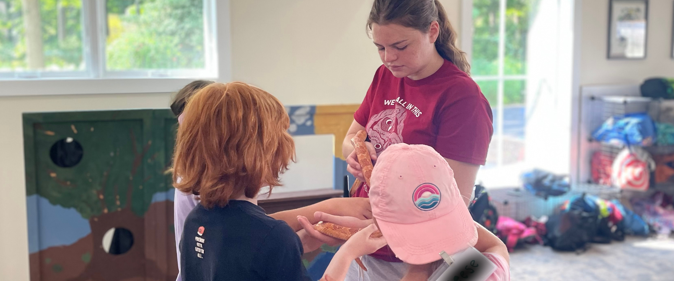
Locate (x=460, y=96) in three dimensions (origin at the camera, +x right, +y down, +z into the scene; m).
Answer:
(0.27, -0.10, 1.28)

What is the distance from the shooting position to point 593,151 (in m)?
4.78

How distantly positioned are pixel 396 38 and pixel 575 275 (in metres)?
2.84

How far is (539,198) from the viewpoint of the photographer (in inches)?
175

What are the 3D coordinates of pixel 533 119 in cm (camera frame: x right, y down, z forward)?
(159, -17, 477)

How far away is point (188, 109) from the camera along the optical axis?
114 cm

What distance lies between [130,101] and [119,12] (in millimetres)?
533

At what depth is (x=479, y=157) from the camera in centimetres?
126

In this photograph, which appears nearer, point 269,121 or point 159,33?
point 269,121

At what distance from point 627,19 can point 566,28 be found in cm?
61

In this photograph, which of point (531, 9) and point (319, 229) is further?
point (531, 9)

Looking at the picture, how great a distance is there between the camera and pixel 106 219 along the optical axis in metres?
2.53

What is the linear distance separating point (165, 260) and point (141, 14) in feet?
5.50

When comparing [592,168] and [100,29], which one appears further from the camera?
[592,168]

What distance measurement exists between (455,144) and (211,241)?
0.54 m

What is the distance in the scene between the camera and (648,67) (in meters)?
4.90

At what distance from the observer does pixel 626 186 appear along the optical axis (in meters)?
4.42

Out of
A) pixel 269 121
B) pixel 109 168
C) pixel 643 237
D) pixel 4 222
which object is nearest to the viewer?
pixel 269 121

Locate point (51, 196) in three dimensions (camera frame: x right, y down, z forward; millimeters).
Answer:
(-1194, 236, 2502)

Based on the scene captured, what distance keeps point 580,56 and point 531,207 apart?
48.8 inches

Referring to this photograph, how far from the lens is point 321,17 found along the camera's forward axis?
3.76 metres

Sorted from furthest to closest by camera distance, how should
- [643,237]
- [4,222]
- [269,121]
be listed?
[643,237]
[4,222]
[269,121]

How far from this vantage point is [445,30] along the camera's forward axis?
4.70 feet
